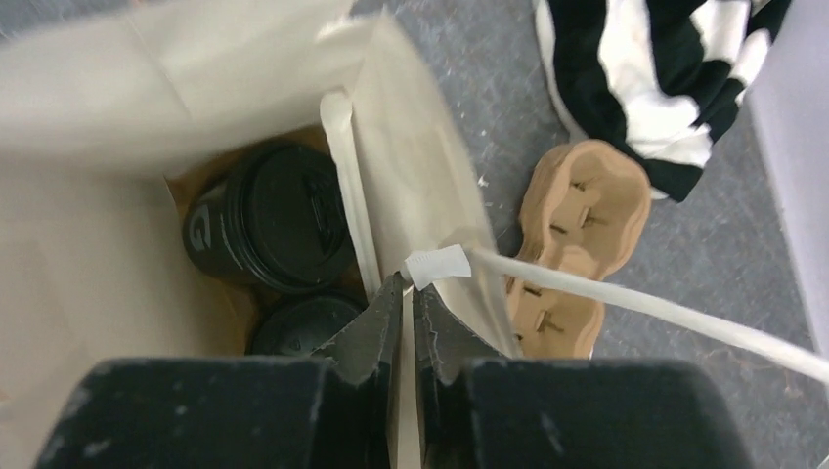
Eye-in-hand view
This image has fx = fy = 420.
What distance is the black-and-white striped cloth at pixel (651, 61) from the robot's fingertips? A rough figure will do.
36 cm

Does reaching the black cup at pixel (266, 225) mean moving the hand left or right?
Left

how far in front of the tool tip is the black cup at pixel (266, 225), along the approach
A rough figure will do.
6 cm

